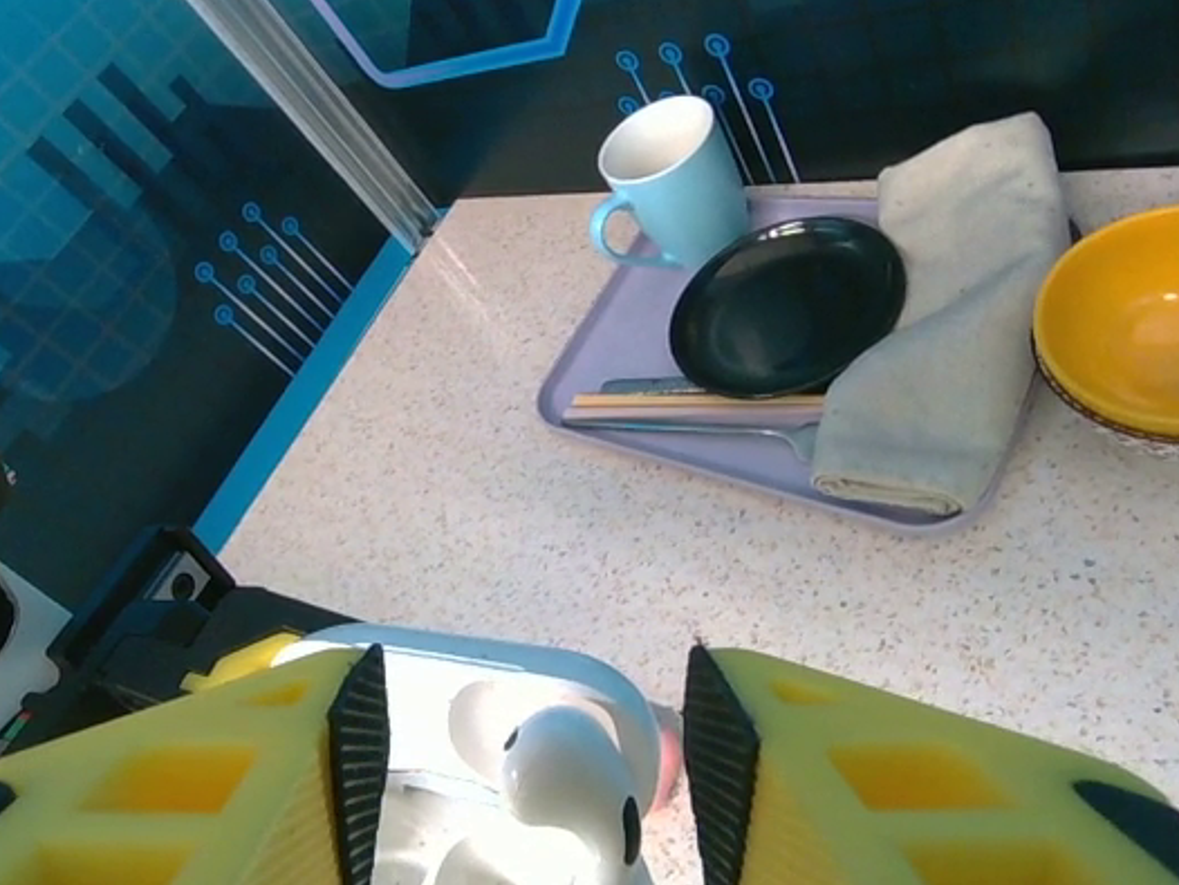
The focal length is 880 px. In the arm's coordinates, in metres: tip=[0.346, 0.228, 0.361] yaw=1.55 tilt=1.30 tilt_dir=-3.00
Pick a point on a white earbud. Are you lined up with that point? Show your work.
White earbud: at (565, 771)
Going straight down, the gripper lands at: (640, 774)
Offset right in the image: about -0.008 m
Offset up in the image: about 0.000 m
Image right, in the arm's axes = (cos(yaw), sin(yaw)) = (cos(1.55), sin(1.55)) = (0.021, 1.000)
Image up, in the arm's axes = (-sin(yaw), cos(yaw)) = (-1.000, 0.021)
Move = offset right * image right + offset up * image up = -0.008 * (0.021, 1.000) + 0.000 * (-1.000, 0.021) = (0.000, -0.008) m
New position = tip + move = (0.346, 0.228) + (0.000, -0.008) = (0.346, 0.220) m
Distance to move = sqrt(0.000^2 + (-0.008)^2) = 0.008 m
Lined up (within 0.02 m)? 0.008 < 0.02, so yes
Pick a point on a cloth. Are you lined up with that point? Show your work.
Cloth: at (924, 413)
Going straight down, the gripper lands at: (640, 774)
Offset right in the image: about 0.056 m
Offset up in the image: about 0.255 m
Image right, in the arm's axes = (cos(yaw), sin(yaw)) = (cos(1.55), sin(1.55)) = (0.021, 1.000)
Image up, in the arm's axes = (-sin(yaw), cos(yaw)) = (-1.000, 0.021)
Move = offset right * image right + offset up * image up = 0.056 * (0.021, 1.000) + 0.255 * (-1.000, 0.021) = (-0.254, 0.061) m
New position = tip + move = (0.346, 0.228) + (-0.254, 0.061) = (0.092, 0.289) m
Distance to move = sqrt((-0.254)^2 + 0.061^2) = 0.261 m
Lined up (within 0.02 m)? 0.261 >= 0.02, so no
